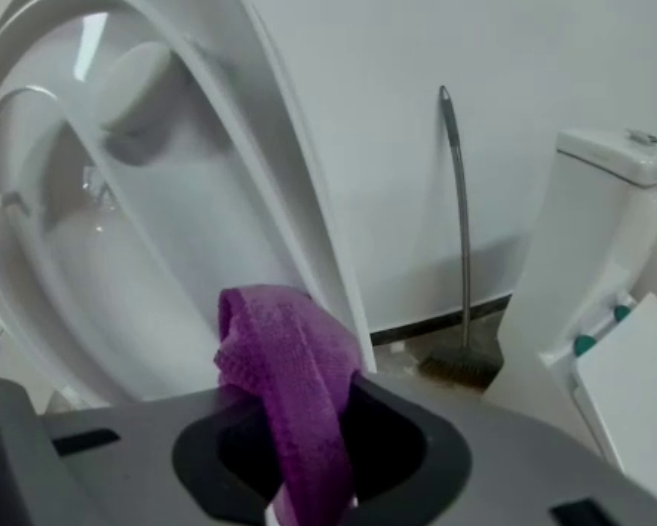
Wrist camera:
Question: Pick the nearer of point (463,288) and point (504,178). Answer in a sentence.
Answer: The closer one is point (504,178).

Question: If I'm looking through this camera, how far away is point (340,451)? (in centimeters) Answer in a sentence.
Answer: That's 7.3 cm.

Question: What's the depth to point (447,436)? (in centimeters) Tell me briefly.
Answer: 5.3 cm, roughly.

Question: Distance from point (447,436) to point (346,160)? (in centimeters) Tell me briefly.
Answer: Approximately 46.4 cm.

